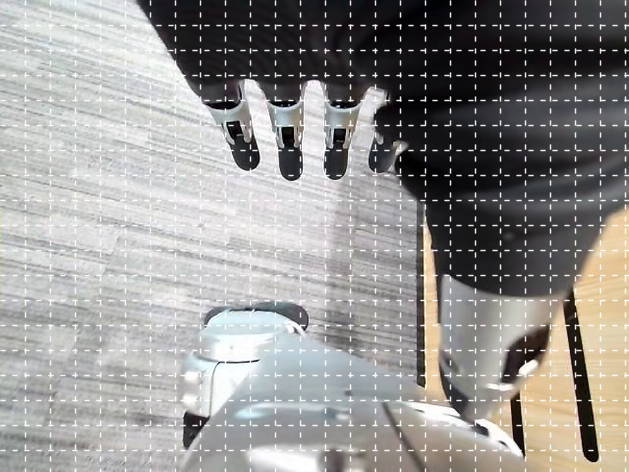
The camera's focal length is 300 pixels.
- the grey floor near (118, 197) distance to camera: 22.8 inches
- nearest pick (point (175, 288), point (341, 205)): point (175, 288)
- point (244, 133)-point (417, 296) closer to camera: point (244, 133)
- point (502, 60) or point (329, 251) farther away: point (329, 251)
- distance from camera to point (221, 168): 25.5 inches
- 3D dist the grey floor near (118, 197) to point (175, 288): 8.5 inches
